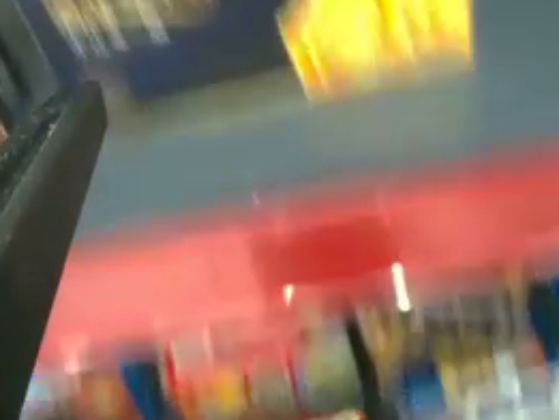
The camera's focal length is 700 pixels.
**Question:** For the log: distance between point column 266, row 230 and point column 493, row 200 (m)?
**Answer:** 0.081 metres.

**Question:** Which lies at a shorter distance from the camera: point column 255, row 208 or point column 56, row 170?
**Answer:** Point column 56, row 170.

**Question:** Kindly provide the distance between point column 255, row 208 and point column 138, row 403. Use m.
**Answer:** 0.421 metres.

**Question:** Point column 493, row 200 is how far from the camera (m)?
**Answer:** 0.244 metres.

**Question:** Need depth of point column 202, row 386 from the camera. Use m.
**Answer:** 0.597 metres.

**Question:** Less than 1 metre from the camera: is that where point column 138, row 403 is? Return a boolean.
**Answer:** True

**Question:** Please estimate how far point column 56, row 170 lies from point column 273, row 140. Use m.
**Answer:** 0.165 metres.

**Question:** For this image, determine the depth of point column 273, row 140. Use m.
**Answer:** 0.268 metres.

